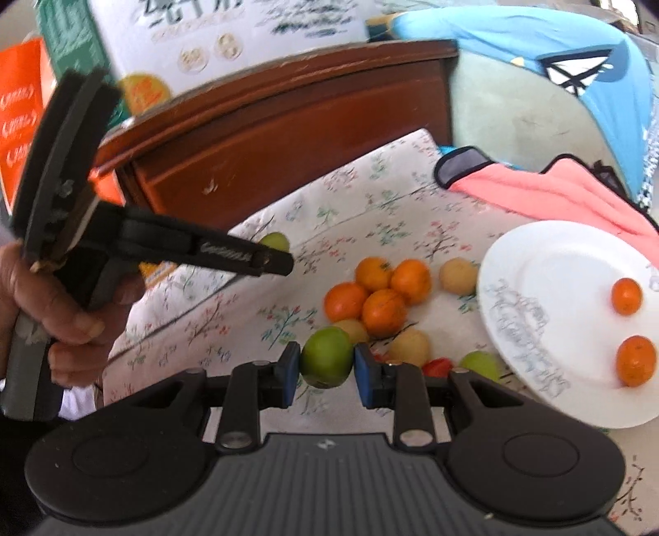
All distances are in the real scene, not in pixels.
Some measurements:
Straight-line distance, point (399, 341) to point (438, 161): 0.277 m.
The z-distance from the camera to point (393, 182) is 0.350 m.
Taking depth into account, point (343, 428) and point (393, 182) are 0.283 m apart.
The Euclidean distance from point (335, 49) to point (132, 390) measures 0.398 m.
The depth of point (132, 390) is 0.217 m.
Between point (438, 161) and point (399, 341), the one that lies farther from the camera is point (438, 161).
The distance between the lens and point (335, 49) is 0.272 m.
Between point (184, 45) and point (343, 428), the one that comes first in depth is point (343, 428).
